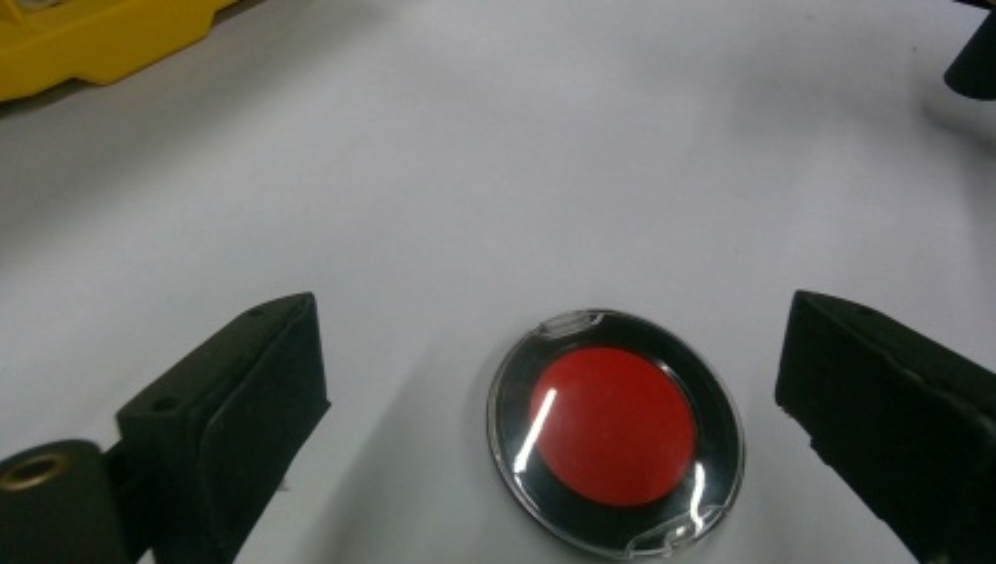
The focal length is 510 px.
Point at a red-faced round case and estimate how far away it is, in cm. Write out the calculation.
Location: (616, 438)
Edge pixels: (520, 341), (710, 530)
Size in pixels = sqrt((710 - 520)^2 + (530 - 341)^2) = 268 px
Real size: about 6.2 cm
Depth = focal length * real size / size in pixels = 510 * 6.2 / 268 = 11.8 cm
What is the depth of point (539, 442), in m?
0.12
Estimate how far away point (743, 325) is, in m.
0.16
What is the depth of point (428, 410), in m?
0.13
